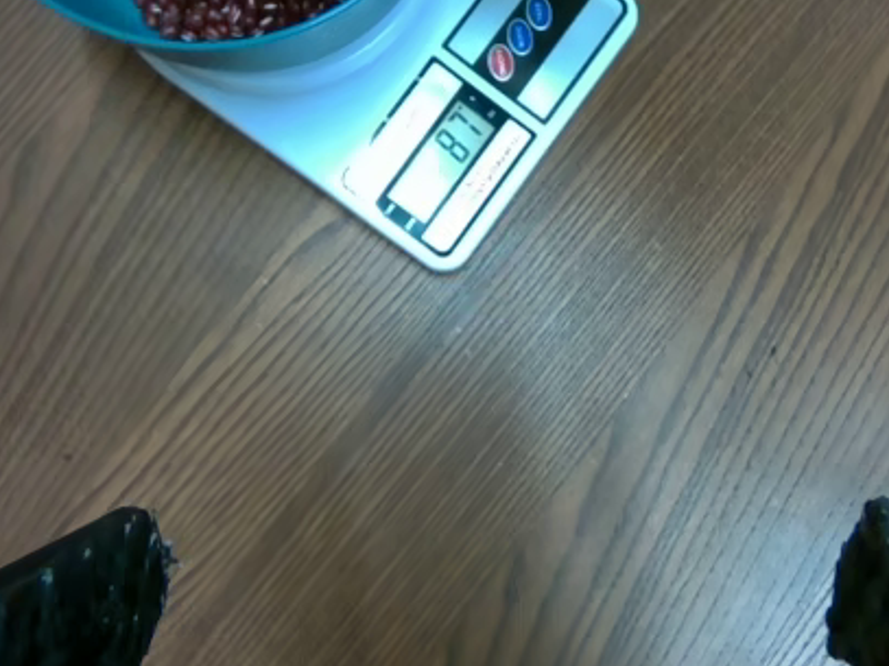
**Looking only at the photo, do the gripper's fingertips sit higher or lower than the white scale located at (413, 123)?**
In the photo, the gripper's fingertips appear lower than the white scale located at (413, 123).

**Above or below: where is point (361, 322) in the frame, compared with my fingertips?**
In the frame, point (361, 322) is above the fingertips.

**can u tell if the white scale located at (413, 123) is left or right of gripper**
I'd say left.

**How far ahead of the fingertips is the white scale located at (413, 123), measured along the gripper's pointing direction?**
Roughly 23.2 cm.

